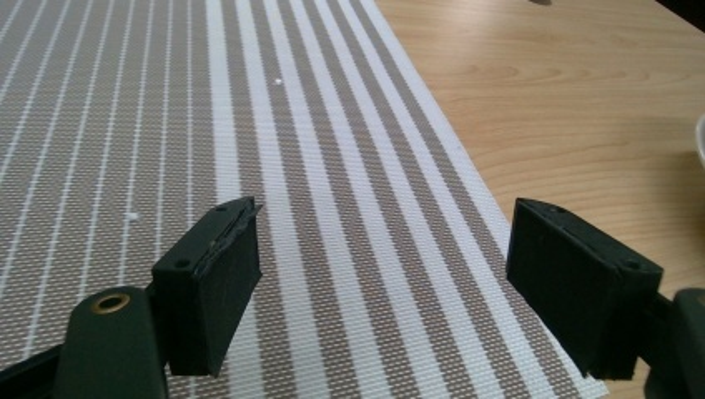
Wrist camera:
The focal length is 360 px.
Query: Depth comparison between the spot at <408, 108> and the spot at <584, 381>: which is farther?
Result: the spot at <408, 108>
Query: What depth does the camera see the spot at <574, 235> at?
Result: 3.0 inches
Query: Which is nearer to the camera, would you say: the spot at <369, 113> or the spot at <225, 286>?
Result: the spot at <225, 286>
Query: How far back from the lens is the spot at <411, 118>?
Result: 9.4 inches
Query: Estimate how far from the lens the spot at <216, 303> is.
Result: 2.8 inches
